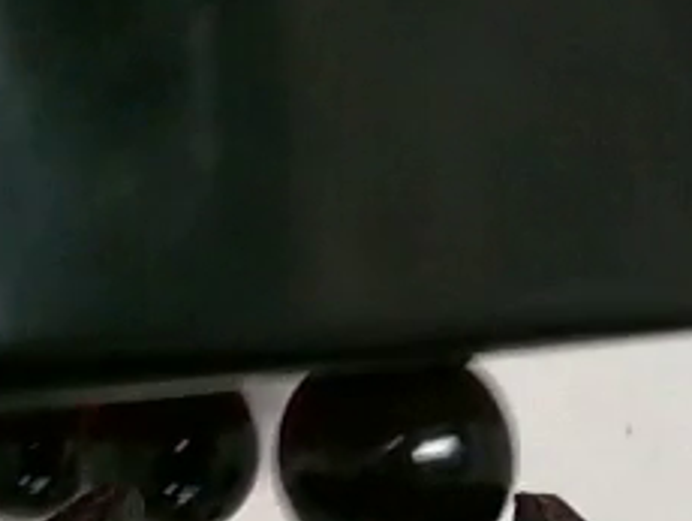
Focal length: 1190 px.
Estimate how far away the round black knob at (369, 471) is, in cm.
14.9
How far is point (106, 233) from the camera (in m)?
0.09
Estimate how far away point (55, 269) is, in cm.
9.0
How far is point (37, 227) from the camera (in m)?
0.09
